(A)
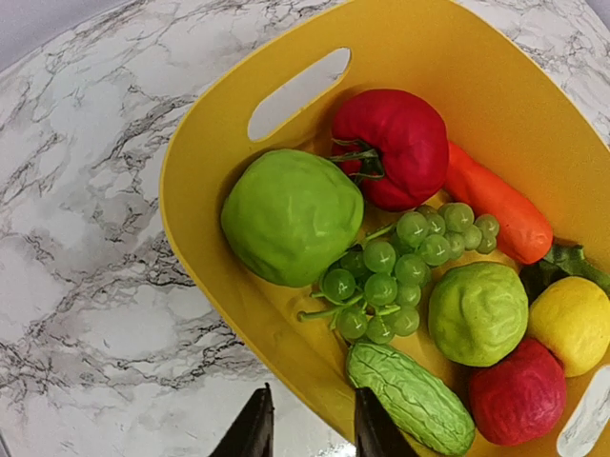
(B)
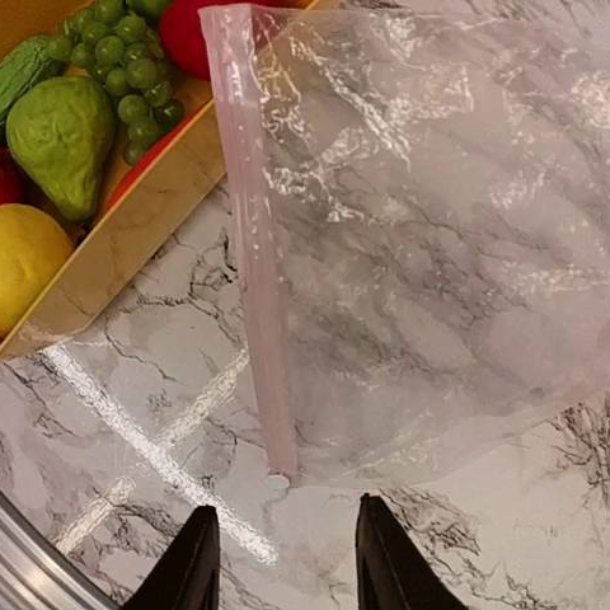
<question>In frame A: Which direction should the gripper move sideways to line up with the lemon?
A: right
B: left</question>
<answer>A</answer>
